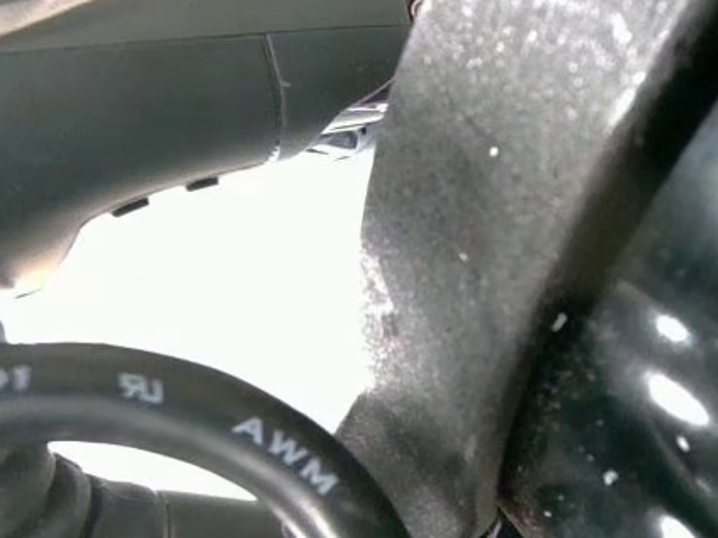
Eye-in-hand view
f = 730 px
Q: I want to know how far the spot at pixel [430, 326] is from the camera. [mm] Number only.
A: 62
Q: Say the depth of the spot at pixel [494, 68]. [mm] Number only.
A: 49
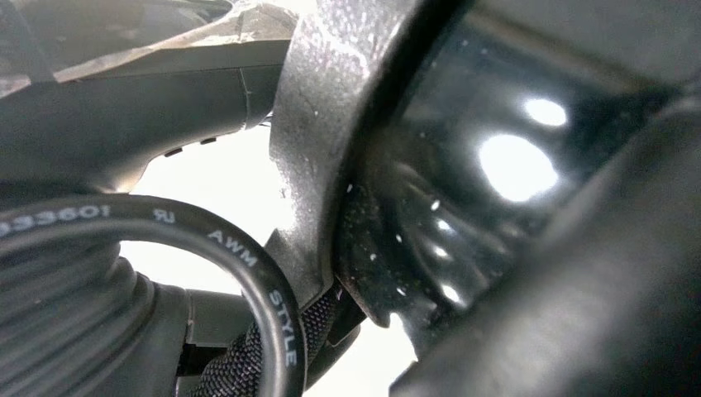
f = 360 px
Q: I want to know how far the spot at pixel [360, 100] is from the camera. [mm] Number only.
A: 49
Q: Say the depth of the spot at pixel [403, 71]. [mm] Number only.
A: 47
